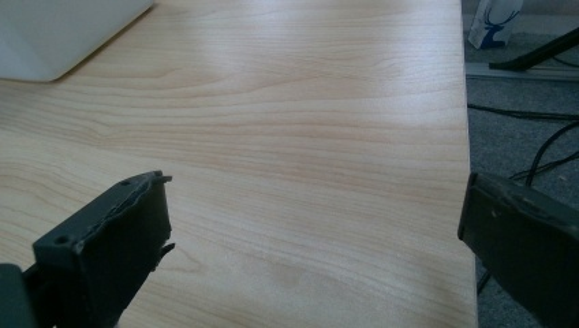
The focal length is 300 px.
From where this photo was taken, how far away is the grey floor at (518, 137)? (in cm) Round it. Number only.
96

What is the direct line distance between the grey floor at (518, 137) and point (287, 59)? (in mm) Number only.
1058

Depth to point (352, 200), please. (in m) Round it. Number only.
0.13

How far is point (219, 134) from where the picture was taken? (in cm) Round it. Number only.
17

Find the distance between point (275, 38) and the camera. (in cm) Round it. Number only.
23

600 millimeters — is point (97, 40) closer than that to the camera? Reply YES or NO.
YES.

